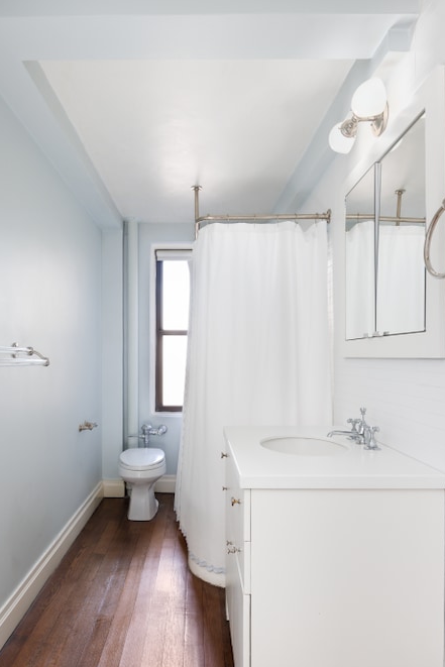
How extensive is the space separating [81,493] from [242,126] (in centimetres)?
244

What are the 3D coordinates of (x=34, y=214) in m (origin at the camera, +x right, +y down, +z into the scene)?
(-0.91, -0.57, 2.34)

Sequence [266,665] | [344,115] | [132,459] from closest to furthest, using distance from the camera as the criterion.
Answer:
[266,665], [344,115], [132,459]

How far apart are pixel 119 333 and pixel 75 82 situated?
207 cm

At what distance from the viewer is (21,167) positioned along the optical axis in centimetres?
218

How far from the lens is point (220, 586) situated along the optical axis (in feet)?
7.68

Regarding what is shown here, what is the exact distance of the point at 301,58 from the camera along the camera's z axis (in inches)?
72.2

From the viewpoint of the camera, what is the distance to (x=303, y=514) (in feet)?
4.26

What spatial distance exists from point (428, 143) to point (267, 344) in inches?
50.4

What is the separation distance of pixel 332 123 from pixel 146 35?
107cm

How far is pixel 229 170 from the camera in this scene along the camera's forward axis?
10.2 ft

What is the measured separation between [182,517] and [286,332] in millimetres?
1252

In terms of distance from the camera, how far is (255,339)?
2524 mm

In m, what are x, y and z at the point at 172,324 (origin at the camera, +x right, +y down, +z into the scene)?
(-0.44, -0.07, 4.20)

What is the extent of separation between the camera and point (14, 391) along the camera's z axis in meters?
2.05

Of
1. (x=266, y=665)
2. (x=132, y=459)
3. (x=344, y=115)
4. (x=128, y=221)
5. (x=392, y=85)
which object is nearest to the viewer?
(x=266, y=665)

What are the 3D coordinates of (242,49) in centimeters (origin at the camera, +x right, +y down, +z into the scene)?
(6, -97, 177)

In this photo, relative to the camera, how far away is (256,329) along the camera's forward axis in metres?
2.53

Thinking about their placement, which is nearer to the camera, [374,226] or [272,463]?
[272,463]

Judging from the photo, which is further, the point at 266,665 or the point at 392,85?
the point at 392,85

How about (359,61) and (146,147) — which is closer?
(359,61)

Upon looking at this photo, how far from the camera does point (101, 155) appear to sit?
2.86 meters

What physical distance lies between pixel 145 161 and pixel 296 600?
98.3 inches
